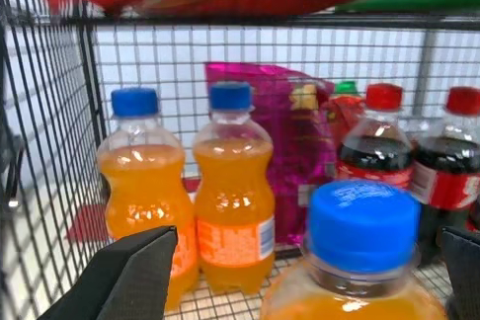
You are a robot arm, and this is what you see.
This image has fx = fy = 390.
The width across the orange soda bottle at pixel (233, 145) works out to 5.3 centimetres.
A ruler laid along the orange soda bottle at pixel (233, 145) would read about 15.4 centimetres.
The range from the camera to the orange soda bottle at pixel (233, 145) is 27.2 centimetres.
